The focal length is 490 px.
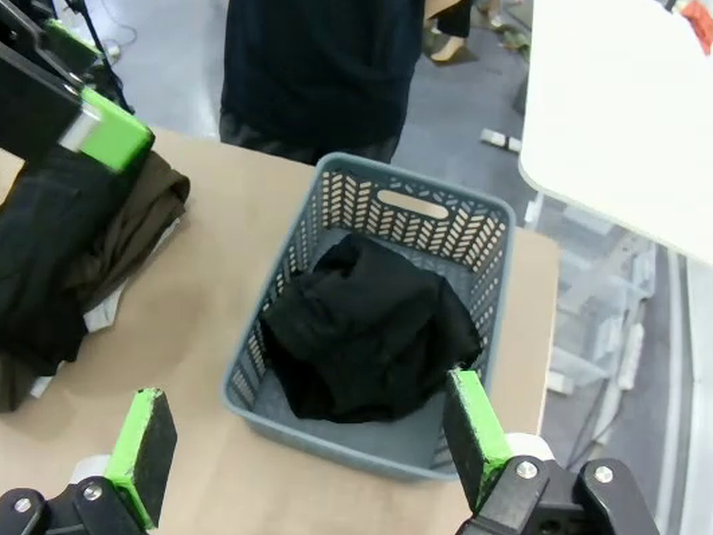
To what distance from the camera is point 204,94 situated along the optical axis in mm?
2021

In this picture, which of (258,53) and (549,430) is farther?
(549,430)

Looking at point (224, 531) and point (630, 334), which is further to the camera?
point (630, 334)

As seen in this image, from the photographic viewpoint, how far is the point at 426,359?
1.533 ft

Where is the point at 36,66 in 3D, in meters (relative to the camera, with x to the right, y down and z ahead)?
(-0.103, -0.066, 0.125)

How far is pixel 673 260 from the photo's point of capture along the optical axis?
6.011ft

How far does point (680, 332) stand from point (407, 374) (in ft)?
5.599

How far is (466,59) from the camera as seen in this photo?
7.793 feet

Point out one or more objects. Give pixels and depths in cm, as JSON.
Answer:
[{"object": "plain black garment", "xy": [364, 328], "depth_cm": 42.0}]

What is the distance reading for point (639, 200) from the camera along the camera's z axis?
742 mm

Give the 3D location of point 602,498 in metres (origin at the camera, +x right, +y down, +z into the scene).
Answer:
(0.050, 0.046, 0.082)

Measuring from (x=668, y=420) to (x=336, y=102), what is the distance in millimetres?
1585

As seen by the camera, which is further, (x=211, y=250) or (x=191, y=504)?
(x=211, y=250)

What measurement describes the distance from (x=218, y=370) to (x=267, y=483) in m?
0.137

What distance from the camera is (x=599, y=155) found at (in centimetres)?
78.8

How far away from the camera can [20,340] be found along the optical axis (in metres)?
0.432

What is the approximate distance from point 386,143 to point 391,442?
583 millimetres

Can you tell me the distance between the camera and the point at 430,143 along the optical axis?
6.534ft
